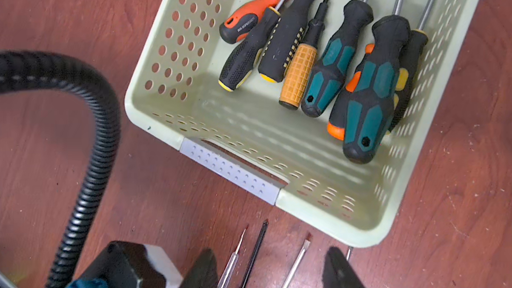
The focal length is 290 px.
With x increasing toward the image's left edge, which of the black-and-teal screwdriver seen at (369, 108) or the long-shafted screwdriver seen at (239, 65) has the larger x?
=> the long-shafted screwdriver
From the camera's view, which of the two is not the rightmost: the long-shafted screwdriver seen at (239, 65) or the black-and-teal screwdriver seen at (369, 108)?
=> the long-shafted screwdriver
